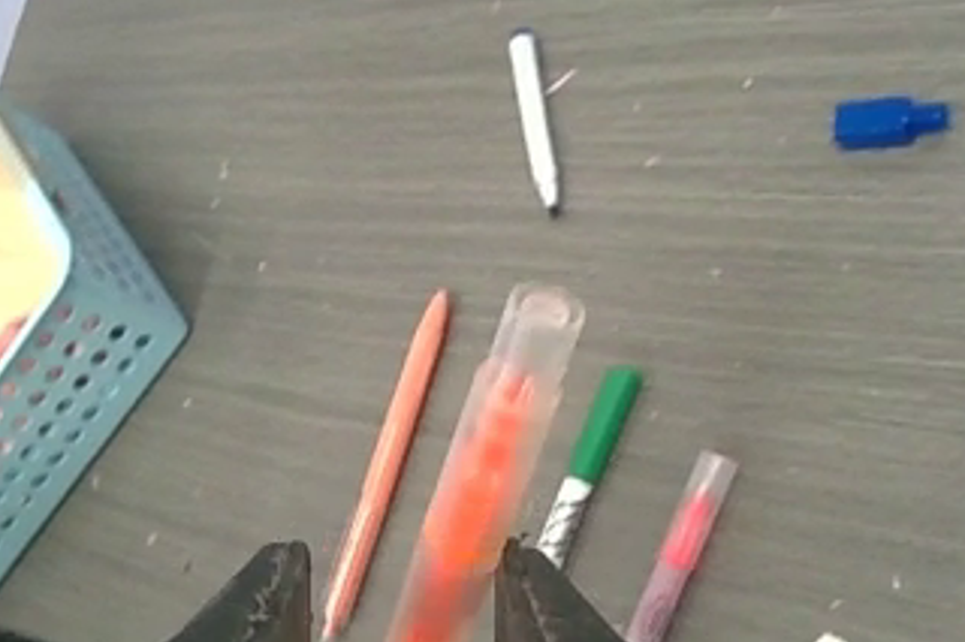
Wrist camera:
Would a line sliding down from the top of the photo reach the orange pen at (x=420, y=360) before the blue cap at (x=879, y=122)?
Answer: No
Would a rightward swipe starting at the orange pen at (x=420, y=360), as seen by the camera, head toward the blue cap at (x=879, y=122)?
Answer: Yes
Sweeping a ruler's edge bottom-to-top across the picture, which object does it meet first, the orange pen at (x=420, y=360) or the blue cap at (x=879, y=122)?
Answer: The orange pen
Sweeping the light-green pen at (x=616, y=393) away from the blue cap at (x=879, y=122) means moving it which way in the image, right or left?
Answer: Left
